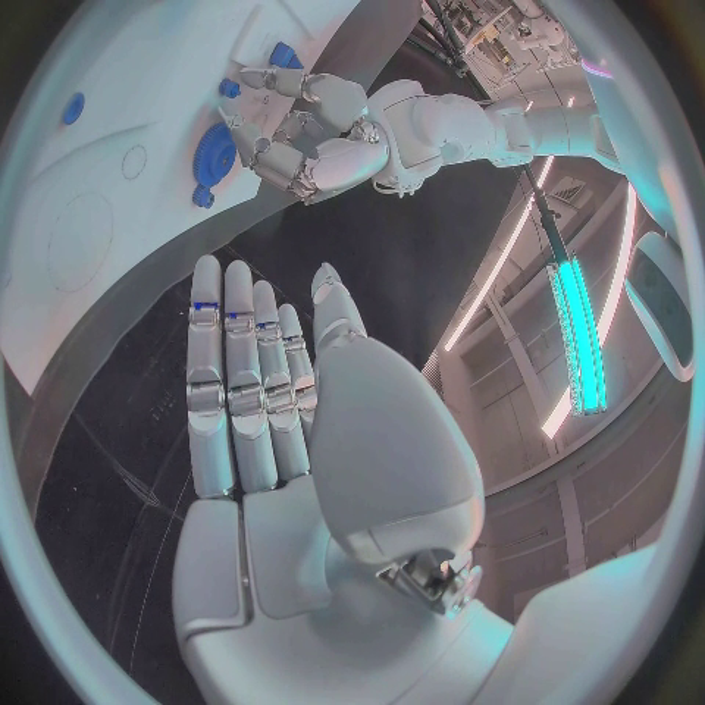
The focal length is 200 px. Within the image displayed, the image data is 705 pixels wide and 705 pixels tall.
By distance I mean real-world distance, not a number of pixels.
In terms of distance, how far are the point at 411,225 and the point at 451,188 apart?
0.847ft

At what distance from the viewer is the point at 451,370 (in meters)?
2.06

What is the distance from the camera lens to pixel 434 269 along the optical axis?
958mm

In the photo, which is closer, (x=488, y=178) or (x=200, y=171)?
(x=200, y=171)

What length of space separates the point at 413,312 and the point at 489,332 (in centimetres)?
221.3

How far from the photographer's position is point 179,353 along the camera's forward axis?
57.5cm

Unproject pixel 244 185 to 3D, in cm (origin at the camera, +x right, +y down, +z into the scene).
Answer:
(-16.6, -21.8, 25.5)

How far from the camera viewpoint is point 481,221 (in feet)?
2.71

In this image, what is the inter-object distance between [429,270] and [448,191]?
13.55 inches

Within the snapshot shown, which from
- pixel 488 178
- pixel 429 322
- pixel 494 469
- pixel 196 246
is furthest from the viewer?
pixel 494 469

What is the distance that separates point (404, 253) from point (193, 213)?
908mm

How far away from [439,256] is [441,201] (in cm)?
22.7

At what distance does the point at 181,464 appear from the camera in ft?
1.61

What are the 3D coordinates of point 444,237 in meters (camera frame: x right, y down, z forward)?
(0.496, -0.468, 0.873)

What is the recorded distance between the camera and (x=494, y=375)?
7.555 feet

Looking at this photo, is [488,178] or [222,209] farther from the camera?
[488,178]

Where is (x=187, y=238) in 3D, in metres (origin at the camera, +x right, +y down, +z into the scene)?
(-0.209, -0.120, 0.195)

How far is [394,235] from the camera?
861 millimetres

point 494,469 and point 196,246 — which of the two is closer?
point 196,246

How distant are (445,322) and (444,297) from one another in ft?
0.47

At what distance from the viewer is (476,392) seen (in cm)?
242.6

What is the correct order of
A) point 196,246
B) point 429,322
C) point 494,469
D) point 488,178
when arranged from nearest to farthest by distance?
point 196,246 → point 488,178 → point 429,322 → point 494,469

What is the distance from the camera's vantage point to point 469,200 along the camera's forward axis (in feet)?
2.54
